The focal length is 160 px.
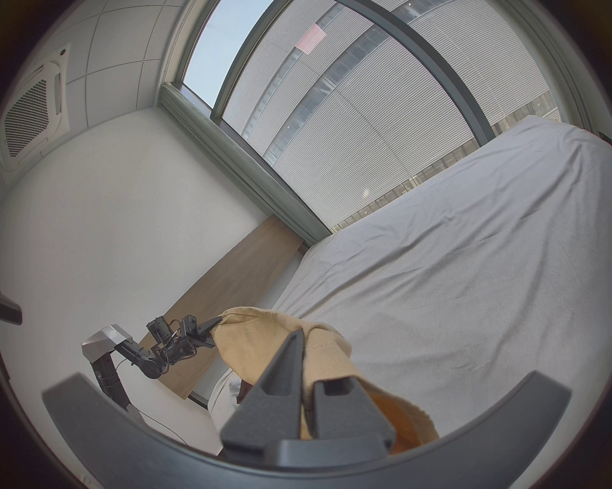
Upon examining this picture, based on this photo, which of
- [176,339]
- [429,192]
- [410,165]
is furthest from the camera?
[410,165]

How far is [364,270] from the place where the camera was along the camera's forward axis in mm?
645

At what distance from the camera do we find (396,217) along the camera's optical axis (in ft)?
2.597

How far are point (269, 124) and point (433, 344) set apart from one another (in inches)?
62.86

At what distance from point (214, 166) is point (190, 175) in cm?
27.2

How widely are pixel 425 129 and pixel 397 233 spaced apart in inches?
29.11

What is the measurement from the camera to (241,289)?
3.511ft

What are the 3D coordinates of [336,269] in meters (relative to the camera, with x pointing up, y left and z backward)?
(-0.124, -0.159, -0.846)

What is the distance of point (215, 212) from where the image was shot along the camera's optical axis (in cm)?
125.1

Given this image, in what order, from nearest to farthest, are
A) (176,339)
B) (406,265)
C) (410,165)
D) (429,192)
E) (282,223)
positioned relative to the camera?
(176,339)
(406,265)
(429,192)
(410,165)
(282,223)

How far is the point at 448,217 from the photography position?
475 millimetres

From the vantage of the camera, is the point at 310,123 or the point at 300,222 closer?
the point at 310,123

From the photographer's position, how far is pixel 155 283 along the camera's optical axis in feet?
2.638

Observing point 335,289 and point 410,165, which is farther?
point 410,165

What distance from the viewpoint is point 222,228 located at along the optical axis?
4.044 feet

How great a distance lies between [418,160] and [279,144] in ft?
3.461

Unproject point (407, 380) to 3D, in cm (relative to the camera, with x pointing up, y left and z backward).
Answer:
(-26.9, -20.1, -23.8)

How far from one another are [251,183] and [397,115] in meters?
1.214

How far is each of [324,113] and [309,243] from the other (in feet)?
3.512

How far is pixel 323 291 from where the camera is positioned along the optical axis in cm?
76.5

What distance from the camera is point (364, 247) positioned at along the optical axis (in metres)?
0.807

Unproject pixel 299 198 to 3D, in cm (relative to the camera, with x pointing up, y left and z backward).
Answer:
(41.9, 5.6, -145.4)

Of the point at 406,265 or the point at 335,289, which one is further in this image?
the point at 335,289
